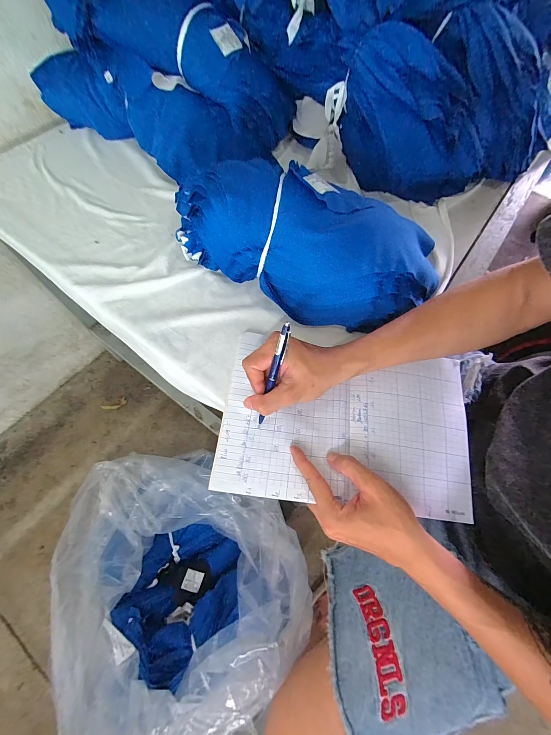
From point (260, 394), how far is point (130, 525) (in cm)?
55.4

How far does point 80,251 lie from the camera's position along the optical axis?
48.5cm

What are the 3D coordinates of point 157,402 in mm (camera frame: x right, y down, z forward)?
(-434, 130, 1093)

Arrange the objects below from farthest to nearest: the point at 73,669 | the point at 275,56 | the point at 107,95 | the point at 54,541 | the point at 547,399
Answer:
the point at 54,541, the point at 107,95, the point at 275,56, the point at 73,669, the point at 547,399

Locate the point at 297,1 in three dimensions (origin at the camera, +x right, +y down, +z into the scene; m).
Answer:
(0.036, -0.600, 0.488)

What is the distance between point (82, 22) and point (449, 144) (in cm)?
62.8

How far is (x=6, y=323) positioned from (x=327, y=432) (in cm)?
96.4

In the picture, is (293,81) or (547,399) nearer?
(547,399)

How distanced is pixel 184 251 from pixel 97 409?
0.870 m

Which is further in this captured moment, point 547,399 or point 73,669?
point 73,669

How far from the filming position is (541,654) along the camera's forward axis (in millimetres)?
250

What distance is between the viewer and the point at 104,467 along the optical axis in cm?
67.4

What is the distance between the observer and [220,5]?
0.491 meters

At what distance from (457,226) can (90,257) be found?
64.0 cm

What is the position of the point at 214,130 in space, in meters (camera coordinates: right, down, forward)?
(-0.111, -0.435, 0.545)

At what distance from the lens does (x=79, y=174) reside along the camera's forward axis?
565mm

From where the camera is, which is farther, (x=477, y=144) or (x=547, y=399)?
(x=477, y=144)

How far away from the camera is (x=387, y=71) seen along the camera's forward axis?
17.67 inches

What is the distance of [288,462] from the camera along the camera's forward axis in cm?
34.8

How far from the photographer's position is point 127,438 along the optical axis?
1.022 m

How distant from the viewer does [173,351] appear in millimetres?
411

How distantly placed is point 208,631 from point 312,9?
115.3 cm

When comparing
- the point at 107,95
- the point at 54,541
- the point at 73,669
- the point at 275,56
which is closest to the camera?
the point at 73,669
